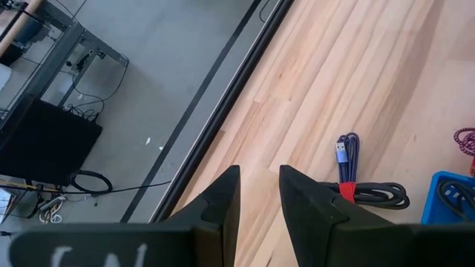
Question: Estimate how much forward motion is left before the fingertips draw level with the blue basket @ (438, 215).
Answer: 100 mm

Question: need to line up on the blue basket @ (438, 215), how much each way
Answer: right: 188 mm / down: 100 mm

